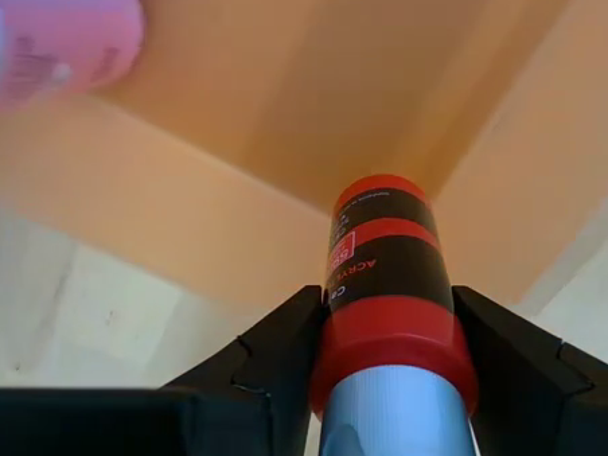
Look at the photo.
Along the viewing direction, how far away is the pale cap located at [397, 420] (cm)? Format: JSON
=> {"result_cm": 6.8}
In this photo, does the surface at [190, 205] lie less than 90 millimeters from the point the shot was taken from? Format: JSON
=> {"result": false}
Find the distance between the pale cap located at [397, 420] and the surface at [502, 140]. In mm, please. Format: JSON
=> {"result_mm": 119}
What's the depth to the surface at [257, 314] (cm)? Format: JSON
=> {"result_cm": 19.6}
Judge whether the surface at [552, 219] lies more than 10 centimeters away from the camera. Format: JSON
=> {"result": true}
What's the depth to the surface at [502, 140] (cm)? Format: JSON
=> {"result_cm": 15.1}
